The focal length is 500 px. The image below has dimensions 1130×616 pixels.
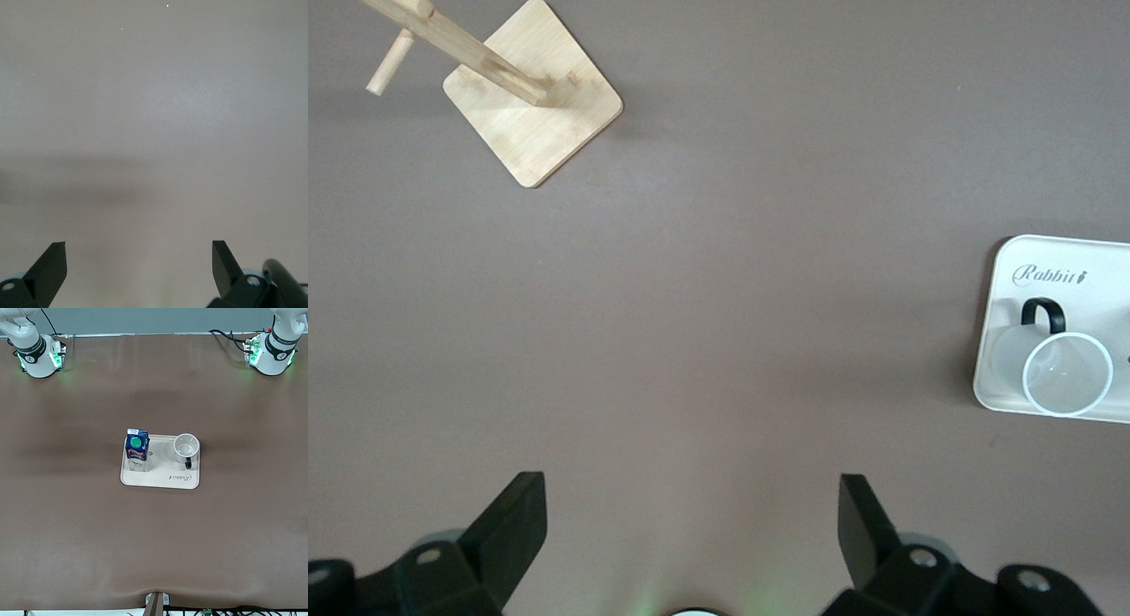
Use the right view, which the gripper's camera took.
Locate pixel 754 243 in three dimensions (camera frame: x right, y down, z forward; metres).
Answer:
(0.038, -0.086, 0.613)

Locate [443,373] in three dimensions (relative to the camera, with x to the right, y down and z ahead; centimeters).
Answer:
(-37.0, 8.0, 65.4)

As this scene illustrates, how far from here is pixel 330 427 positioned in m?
0.673

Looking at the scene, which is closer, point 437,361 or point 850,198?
point 850,198

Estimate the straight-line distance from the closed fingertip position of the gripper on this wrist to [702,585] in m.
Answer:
0.610

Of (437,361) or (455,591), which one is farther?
(437,361)

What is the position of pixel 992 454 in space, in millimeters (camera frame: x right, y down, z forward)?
(350, 184, 644)

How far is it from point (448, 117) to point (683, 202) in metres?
0.306

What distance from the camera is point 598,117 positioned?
589 millimetres

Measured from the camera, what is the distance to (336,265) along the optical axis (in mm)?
638

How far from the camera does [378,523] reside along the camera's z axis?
2.267ft

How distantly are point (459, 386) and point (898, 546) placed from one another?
2.195 feet

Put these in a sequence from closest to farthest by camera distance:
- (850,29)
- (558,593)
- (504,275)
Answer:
(850,29) < (504,275) < (558,593)

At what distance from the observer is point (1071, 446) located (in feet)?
2.094

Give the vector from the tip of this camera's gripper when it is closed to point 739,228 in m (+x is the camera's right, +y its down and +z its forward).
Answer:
(0.031, -0.166, 0.446)

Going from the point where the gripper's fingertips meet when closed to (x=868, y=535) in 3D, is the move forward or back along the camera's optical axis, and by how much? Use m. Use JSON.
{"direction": "back", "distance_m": 0.047}

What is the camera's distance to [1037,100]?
57.4 cm

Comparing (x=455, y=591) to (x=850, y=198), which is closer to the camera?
(x=455, y=591)

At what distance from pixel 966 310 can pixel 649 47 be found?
0.500 meters

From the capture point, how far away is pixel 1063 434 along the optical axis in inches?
25.05

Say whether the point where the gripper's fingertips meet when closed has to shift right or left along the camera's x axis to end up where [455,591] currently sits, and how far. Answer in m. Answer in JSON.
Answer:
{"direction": "left", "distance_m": 0.039}

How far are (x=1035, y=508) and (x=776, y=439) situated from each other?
0.357m

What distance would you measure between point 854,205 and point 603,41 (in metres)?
0.354

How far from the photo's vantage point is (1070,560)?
66.1cm

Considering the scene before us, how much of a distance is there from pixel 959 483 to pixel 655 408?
0.410 metres

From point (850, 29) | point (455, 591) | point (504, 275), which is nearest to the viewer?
point (455, 591)

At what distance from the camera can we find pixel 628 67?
23.09 inches
